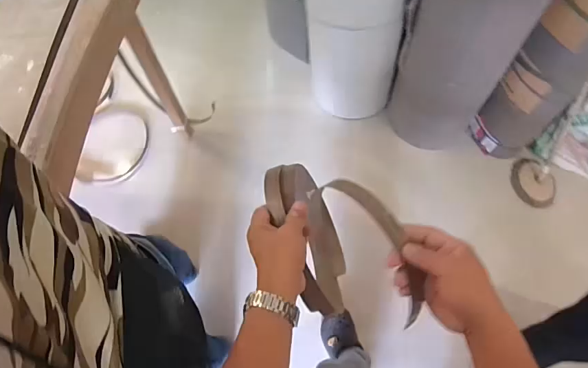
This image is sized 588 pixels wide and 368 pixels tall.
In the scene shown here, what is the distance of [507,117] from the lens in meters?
1.317

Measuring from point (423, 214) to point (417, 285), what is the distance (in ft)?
3.227

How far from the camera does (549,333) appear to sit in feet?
2.732

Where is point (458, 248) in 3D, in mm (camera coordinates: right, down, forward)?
(172, 65, 417)

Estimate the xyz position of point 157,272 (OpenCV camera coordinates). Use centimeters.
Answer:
(-17.7, 10.8, 51.3)

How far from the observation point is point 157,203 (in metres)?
1.501

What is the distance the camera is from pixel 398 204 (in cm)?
141.3

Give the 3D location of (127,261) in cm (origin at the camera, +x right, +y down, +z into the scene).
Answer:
(-21.0, 9.0, 49.7)

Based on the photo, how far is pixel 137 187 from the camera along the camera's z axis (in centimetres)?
154.5

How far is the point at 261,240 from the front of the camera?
0.494 m

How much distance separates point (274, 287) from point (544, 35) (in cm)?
94.9

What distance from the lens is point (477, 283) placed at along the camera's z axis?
0.391m

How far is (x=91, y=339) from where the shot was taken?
0.371 metres

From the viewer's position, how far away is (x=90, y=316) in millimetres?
380
